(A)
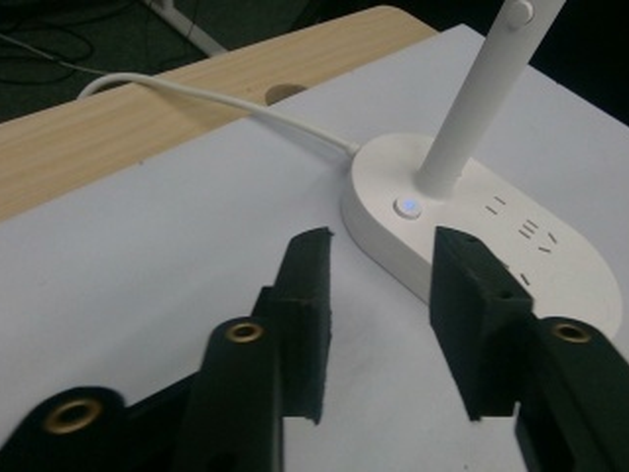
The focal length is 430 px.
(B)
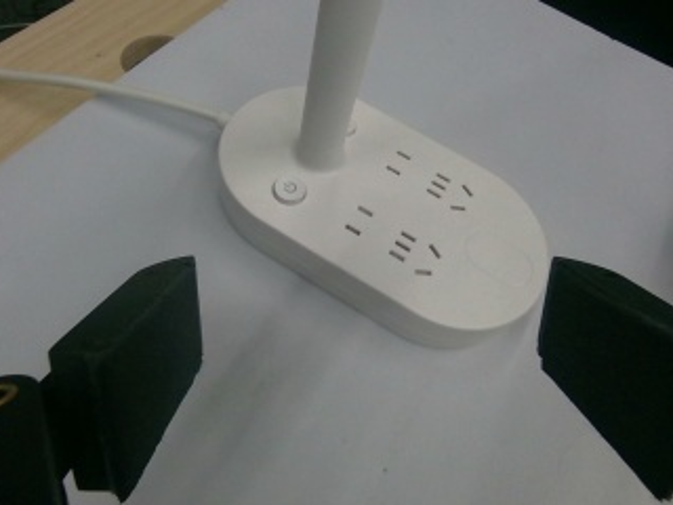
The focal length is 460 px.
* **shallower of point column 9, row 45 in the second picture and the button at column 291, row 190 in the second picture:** The button at column 291, row 190 in the second picture
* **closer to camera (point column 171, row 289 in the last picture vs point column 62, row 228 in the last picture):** Point column 171, row 289 in the last picture
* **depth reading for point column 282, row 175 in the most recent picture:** 0.225m
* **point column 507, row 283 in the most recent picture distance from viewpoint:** 0.218m
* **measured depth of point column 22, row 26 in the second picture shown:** 1.240m
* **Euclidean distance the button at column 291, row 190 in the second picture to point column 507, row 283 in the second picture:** 0.112m
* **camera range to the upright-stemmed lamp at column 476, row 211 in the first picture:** 0.251m
